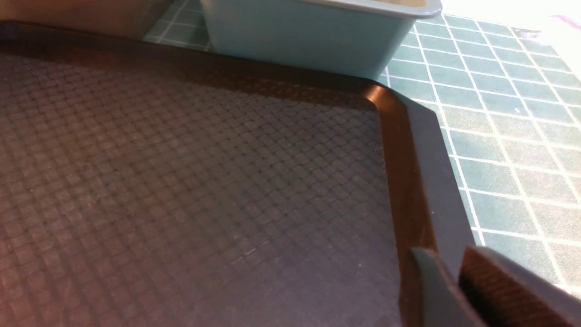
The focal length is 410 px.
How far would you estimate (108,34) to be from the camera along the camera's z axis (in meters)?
0.39

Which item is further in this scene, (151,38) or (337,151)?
(151,38)

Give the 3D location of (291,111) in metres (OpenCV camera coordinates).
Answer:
(-0.007, -0.053, 0.370)

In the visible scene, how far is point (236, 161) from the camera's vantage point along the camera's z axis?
1.033 ft

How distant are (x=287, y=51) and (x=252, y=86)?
4.7cm

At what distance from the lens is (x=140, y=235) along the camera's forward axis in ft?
0.84

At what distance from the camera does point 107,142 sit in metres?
0.31

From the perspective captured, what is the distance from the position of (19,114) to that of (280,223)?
8.65 inches

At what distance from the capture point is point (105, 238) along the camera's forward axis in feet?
0.82

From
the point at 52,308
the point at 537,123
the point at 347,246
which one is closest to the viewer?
the point at 52,308

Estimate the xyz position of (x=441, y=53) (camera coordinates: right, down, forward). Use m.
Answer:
(0.174, -0.143, 0.503)

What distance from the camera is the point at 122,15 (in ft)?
1.26

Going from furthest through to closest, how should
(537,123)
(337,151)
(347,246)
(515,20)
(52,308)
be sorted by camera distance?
(515,20) → (537,123) → (337,151) → (347,246) → (52,308)

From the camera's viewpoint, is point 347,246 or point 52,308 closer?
point 52,308

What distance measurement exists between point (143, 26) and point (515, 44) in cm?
46.7

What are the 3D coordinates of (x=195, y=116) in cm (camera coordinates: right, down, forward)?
(-8.7, -4.6, 34.6)

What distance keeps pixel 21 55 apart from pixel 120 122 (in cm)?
13.3

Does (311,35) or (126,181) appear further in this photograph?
(311,35)

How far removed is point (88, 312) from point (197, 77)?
23.3 cm

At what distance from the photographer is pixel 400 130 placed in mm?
343

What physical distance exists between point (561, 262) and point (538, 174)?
96 mm

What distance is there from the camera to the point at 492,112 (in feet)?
1.39

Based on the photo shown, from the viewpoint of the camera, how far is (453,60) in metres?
0.49
